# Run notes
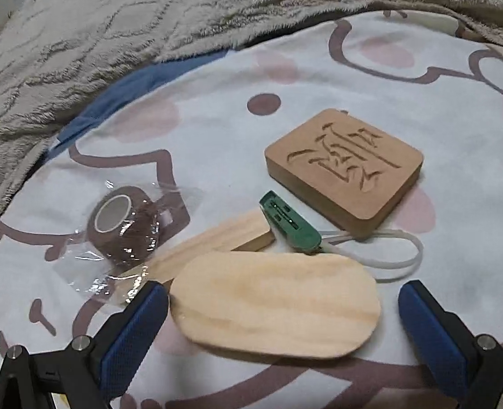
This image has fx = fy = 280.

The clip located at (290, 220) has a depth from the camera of 5.0 in.
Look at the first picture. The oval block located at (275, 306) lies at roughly 4.1 in from the camera.
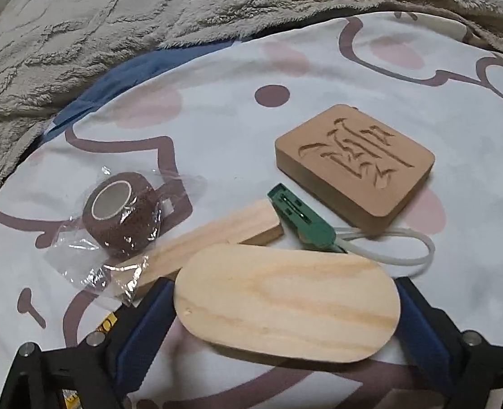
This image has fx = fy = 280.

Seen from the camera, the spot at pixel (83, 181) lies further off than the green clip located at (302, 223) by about 2.7 in.
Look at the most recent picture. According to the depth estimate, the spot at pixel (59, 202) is 7.2 in from the camera.
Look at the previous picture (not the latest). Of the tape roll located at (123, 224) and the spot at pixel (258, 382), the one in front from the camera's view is the spot at pixel (258, 382).
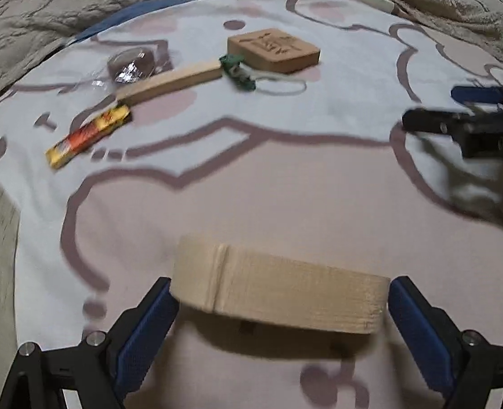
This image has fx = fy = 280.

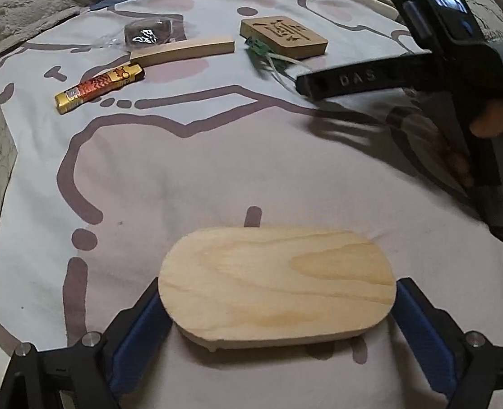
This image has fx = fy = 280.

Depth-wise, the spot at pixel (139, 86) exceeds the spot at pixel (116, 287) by 3.4 in.
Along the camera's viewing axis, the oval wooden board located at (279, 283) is 3.8 in out.
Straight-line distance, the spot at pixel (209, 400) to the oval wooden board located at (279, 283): 2.2 in.
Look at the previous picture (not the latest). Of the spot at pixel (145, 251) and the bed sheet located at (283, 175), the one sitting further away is the bed sheet located at (283, 175).
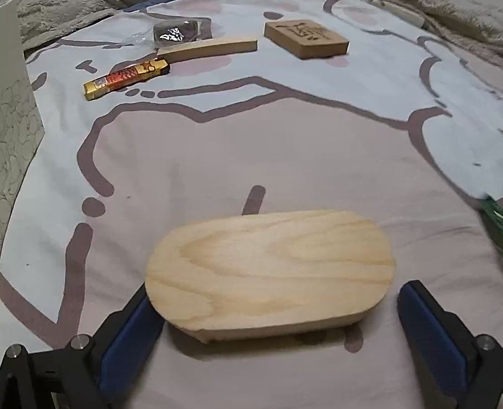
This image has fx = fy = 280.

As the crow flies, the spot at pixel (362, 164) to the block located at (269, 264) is 3.6 in.
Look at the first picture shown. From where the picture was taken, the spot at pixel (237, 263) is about 4.7 in away.
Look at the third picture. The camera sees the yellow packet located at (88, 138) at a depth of 7.4 in.
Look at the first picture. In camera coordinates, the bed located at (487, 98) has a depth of 6.2 in.
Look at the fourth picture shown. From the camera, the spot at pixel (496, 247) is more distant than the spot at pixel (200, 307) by 1.6 in.
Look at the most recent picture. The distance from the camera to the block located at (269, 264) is 3.7 in.
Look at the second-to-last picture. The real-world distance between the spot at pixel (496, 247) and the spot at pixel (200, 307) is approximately 7.2 in.
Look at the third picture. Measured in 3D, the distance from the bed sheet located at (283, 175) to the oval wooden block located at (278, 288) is 3.4 in.
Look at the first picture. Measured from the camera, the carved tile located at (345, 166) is 5.5 in away.
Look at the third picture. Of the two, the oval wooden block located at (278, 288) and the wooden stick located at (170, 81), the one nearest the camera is the oval wooden block.
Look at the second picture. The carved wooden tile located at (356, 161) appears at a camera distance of 5.3 in.
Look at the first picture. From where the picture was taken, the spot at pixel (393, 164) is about 5.2 in away.
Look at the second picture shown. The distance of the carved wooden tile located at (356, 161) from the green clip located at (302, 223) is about 1.8 in.
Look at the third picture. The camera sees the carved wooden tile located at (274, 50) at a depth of 8.7 in.
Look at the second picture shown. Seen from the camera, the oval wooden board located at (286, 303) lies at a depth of 3.9 in.
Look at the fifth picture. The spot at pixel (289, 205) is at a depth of 5.2 in.
